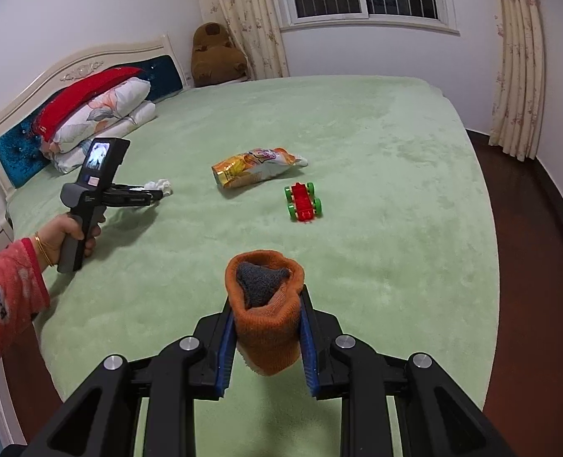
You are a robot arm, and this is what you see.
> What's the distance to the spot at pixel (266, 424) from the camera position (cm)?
14.0
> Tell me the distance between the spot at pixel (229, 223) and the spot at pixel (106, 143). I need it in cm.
22.6
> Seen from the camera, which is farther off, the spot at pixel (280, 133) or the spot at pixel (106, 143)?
spot at pixel (280, 133)
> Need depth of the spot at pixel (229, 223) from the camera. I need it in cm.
33.1
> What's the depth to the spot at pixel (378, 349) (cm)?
17.5
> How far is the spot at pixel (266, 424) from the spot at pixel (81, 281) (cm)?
31.7
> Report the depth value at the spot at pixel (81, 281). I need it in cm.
27.8
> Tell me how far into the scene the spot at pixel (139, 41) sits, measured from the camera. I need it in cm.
144.4
